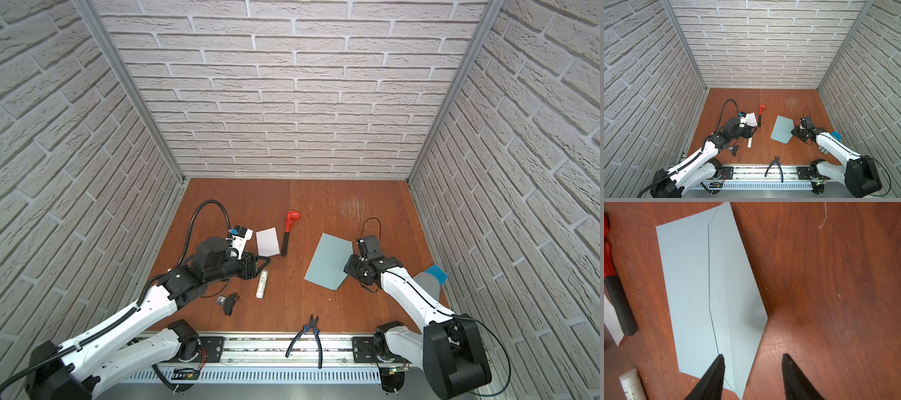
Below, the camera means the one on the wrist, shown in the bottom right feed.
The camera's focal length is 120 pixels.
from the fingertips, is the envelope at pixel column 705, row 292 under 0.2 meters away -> Yes.
